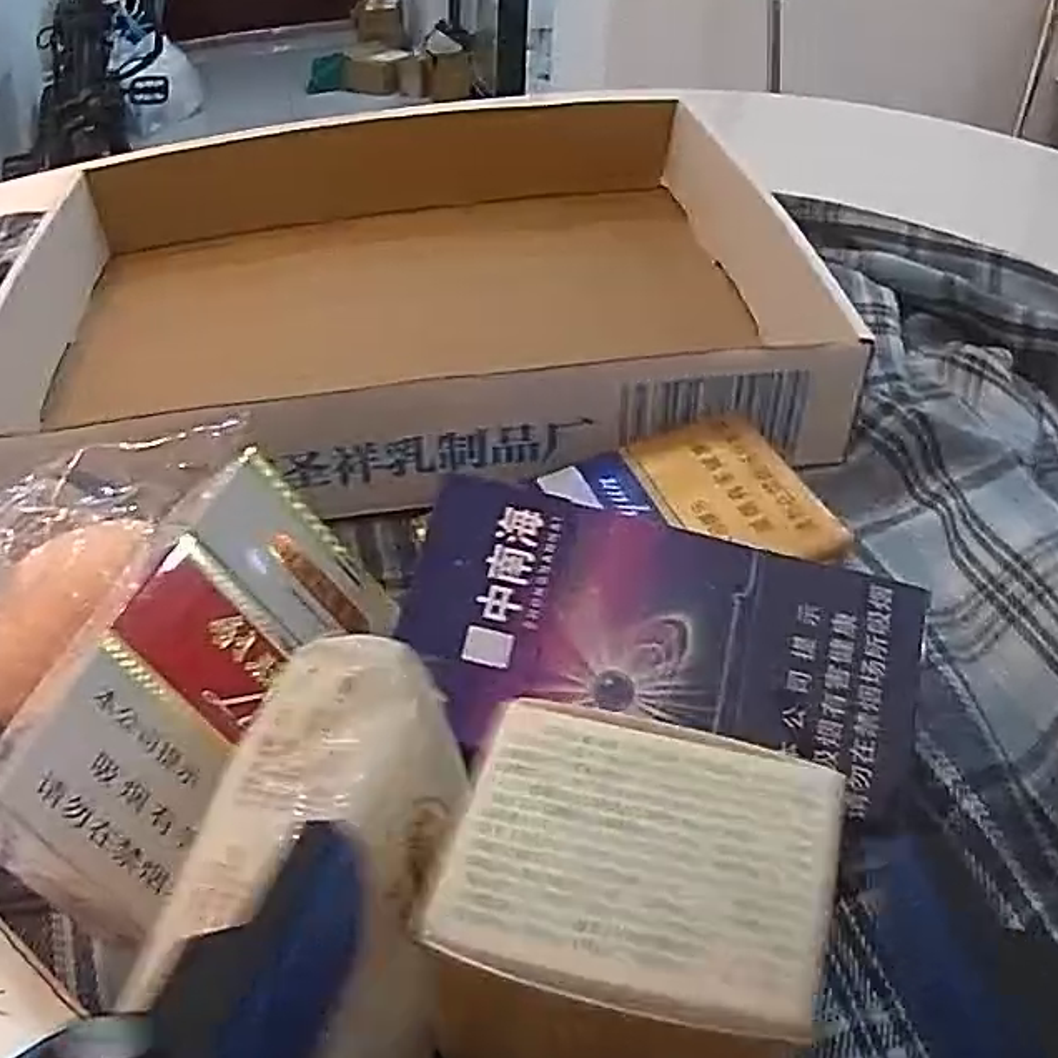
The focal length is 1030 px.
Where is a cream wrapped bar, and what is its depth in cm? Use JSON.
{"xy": [355, 741], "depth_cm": 13.6}
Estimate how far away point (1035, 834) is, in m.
0.189
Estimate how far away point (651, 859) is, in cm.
12.9
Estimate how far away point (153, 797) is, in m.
0.146
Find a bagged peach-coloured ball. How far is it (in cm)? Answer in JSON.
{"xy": [37, 609], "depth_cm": 17.1}
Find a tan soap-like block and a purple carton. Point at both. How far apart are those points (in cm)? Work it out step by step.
Tan soap-like block: pixel (644, 917), depth ~ 12.3 cm
Purple carton: pixel (677, 617), depth ~ 18.3 cm
Gap across the image ~ 3.6 cm
Depth gap = 18.3 - 12.3 = 6.0 cm
Total distance = sqrt(gap across the image**2 + depth gap**2) = sqrt(3.6**2 + 6.0**2) = 7.0 cm
